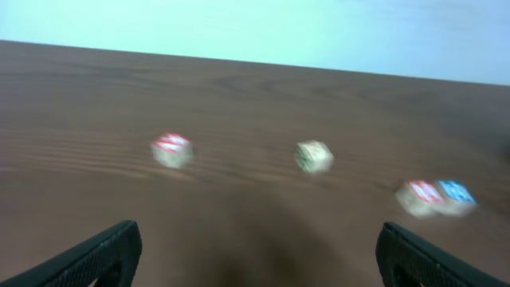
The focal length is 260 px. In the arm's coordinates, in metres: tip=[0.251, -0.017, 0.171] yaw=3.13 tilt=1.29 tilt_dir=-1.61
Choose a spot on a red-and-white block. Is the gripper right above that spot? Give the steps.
Red-and-white block: at (172, 151)
Going straight down, the gripper lands: below the picture
Gap right in the picture ≈ -0.091 m
Gap up in the picture ≈ 0.187 m
Picture right, in the arm's axes = (cos(yaw), sin(yaw)) = (cos(3.13), sin(3.13)) = (-1.000, 0.012)
Picture up, in the arm's axes = (-sin(yaw), cos(yaw)) = (-0.012, -1.000)
Move = gap right × picture right + gap up × picture up = -0.091 × (-1.000, 0.012) + 0.187 × (-0.012, -1.000) = (0.089, -0.188) m
Goal = tip + move = (0.251, -0.017) + (0.089, -0.188) = (0.340, -0.205) m
Distance to move = √(0.089² + (-0.188)²) = 0.208 m
Lined up (within 0.02 m)? 0.208 ≥ 0.02, so no
